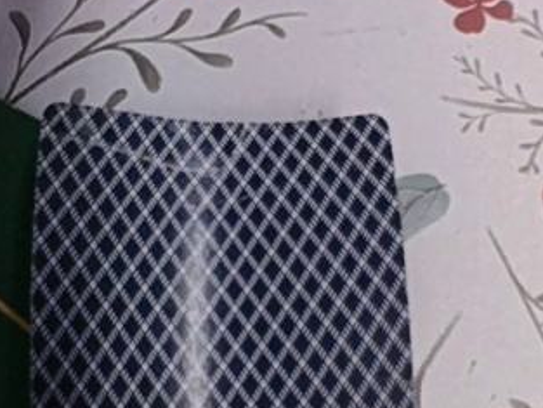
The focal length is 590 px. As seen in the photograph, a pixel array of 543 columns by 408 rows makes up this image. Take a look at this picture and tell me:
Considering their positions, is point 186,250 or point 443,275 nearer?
point 186,250

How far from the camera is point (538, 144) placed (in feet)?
0.396

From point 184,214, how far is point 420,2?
77 mm

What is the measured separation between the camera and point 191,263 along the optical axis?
0.284ft

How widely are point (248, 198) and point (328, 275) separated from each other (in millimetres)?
17

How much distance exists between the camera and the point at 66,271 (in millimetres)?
84

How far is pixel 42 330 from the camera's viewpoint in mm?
80

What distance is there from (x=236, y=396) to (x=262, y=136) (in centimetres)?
4.2

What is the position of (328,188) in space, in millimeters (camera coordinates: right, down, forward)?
(9, -3, 94)

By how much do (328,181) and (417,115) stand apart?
37 mm

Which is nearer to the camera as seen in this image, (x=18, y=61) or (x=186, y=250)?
(x=186, y=250)

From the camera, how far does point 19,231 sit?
114 mm

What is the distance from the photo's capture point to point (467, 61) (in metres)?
0.124

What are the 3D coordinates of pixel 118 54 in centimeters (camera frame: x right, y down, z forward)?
(-3.3, -3.3, 12.3)

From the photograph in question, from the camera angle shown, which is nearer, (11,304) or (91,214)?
(91,214)

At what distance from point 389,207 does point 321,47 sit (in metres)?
0.046

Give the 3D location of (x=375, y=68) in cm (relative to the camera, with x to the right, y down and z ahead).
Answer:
(2.2, -2.9, 12.3)

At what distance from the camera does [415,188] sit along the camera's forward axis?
0.388 feet

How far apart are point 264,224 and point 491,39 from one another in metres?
0.074

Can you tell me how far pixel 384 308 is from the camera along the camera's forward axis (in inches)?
3.45

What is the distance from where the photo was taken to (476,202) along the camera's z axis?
118 mm
